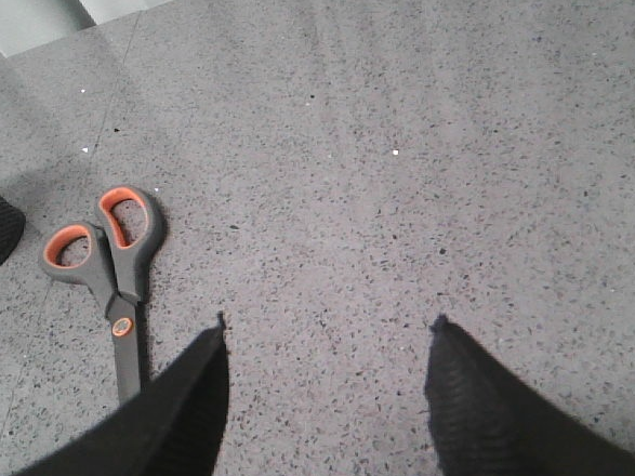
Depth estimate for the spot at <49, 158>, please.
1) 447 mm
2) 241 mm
1
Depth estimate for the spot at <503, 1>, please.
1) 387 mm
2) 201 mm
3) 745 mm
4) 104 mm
1
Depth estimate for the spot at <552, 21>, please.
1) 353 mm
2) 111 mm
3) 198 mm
1
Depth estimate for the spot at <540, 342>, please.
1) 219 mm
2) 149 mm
1
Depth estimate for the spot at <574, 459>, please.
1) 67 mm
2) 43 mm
1
